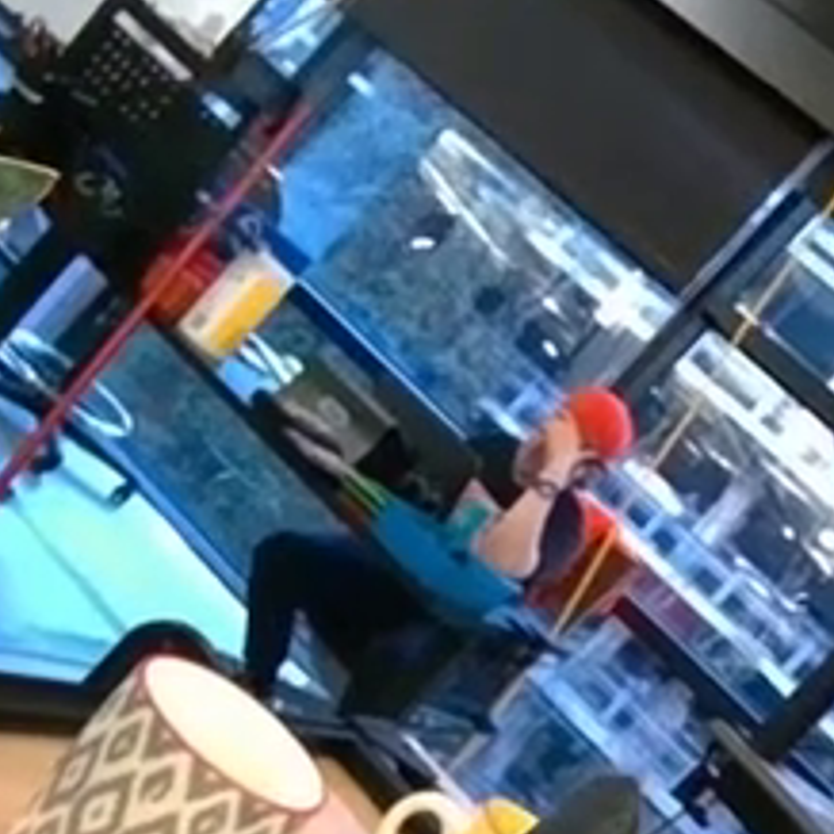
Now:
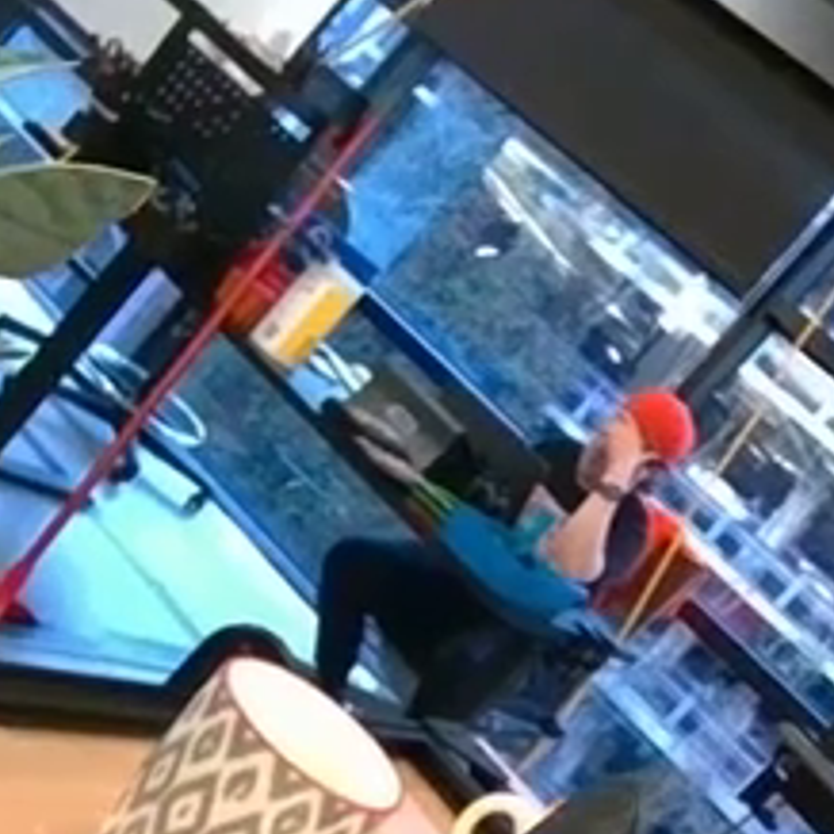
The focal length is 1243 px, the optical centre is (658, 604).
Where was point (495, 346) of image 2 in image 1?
[430, 339]
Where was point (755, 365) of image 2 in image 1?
[691, 361]
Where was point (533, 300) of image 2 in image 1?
[469, 293]
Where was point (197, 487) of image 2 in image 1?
[122, 479]
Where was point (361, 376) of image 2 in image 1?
[292, 368]
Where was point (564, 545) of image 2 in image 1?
[498, 540]
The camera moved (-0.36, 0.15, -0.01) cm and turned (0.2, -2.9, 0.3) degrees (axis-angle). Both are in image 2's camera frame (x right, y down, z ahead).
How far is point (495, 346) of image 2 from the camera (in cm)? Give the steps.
In image 1: (430, 339)
Lens distortion: small
Without the rotation = (430, 339) rotated by (-0.2, 2.9, -0.3) degrees = (493, 347)
Disparity in x = 493 - 495 = -2 px, too small to triangulate
Estimated depth ≈ 357.5 cm
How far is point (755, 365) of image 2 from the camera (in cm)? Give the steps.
In image 1: (691, 361)
Lens distortion: small
Without the rotation = (691, 361) rotated by (-0.2, 2.9, -0.3) degrees = (753, 365)
Disparity in x = 753 - 755 = -2 px, too small to triangulate
Estimated depth ≈ 341.5 cm
